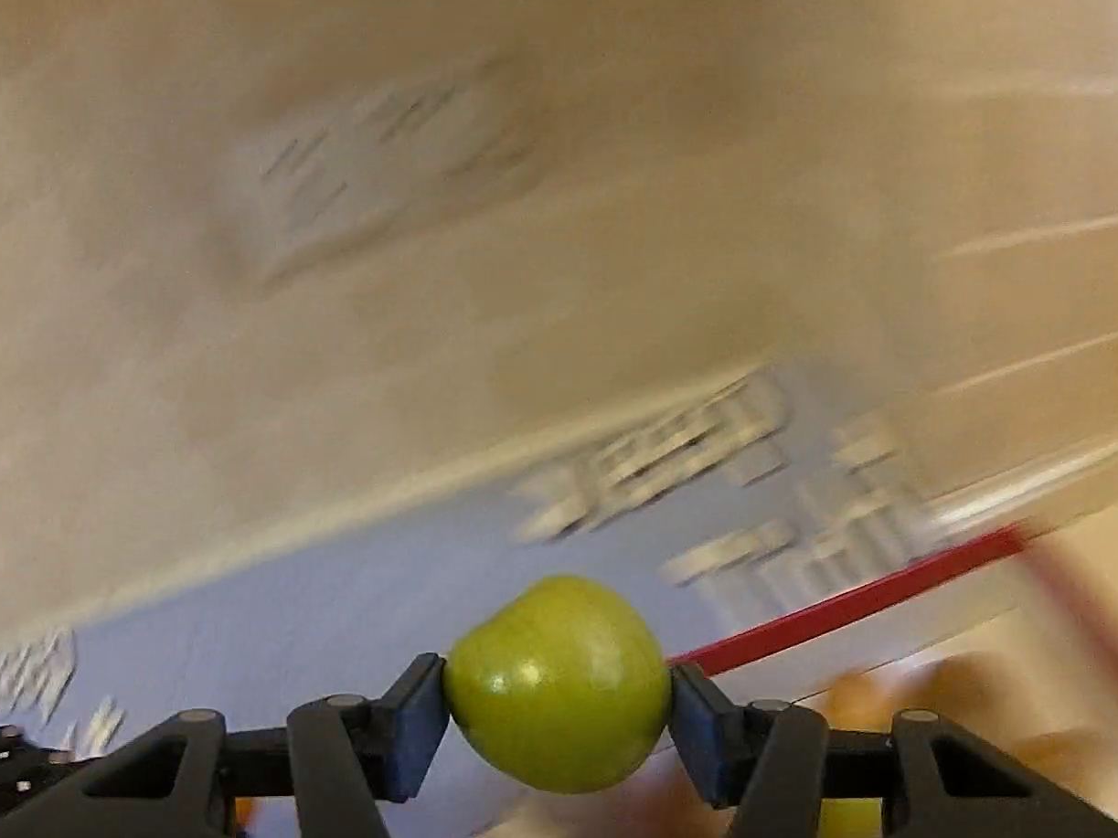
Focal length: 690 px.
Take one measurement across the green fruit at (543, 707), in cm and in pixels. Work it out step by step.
Actual size ≈ 3.8 cm
Opposite edges: (480, 755), (648, 630)
Size in pixels = √((648 − 480)² + (755 − 630)²) = 209 px
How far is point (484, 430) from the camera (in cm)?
47.9
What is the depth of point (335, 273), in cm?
38.8
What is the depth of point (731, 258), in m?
0.435
